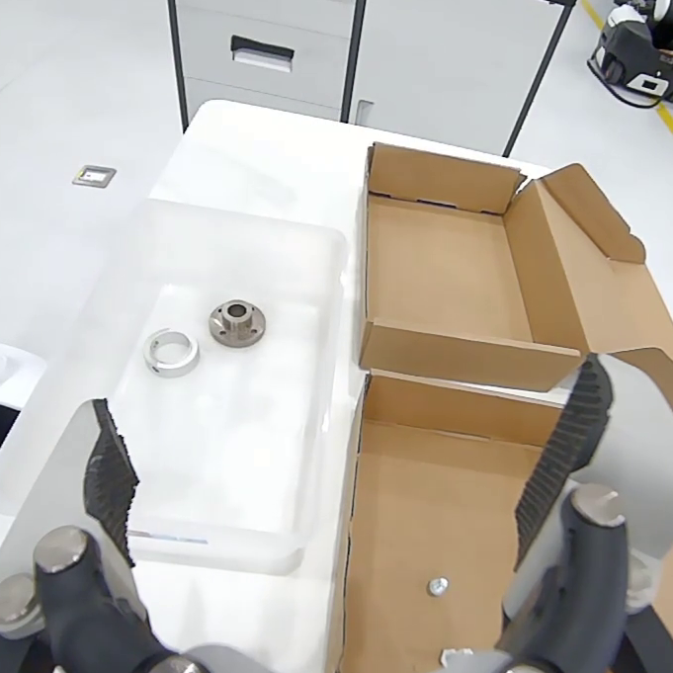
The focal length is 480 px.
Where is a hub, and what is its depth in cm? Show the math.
Position in the image: (231, 322)
Opposite edges: (209, 324), (265, 324)
Size in pixels = 265 - 209 = 56 px
Actual size ≈ 5.5 cm
Depth = focal length · actual size / size in pixels = 480 · 5.5 / 56 = 47.1 cm
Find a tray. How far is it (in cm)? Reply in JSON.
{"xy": [262, 266], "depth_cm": 50.1}
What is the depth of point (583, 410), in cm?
9.6
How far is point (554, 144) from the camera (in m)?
2.375
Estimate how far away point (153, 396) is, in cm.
42.6
